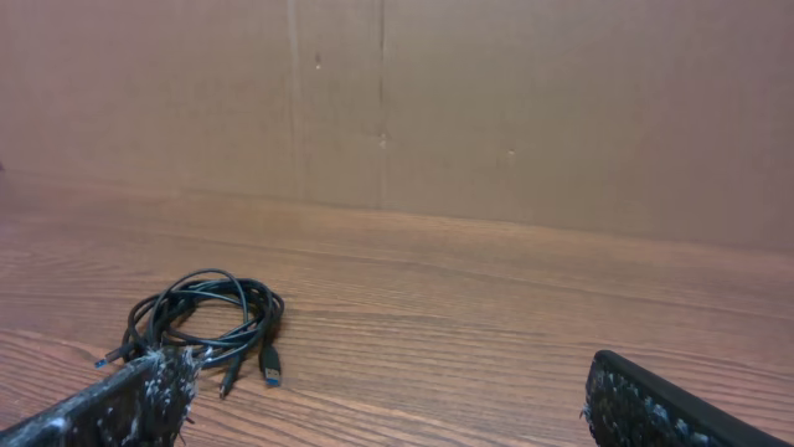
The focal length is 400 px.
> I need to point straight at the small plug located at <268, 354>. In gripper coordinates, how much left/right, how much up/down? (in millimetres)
Shift 110 millimetres to the left and 179 millimetres down.
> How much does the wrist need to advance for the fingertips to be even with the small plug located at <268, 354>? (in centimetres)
Around 20 centimetres to go.
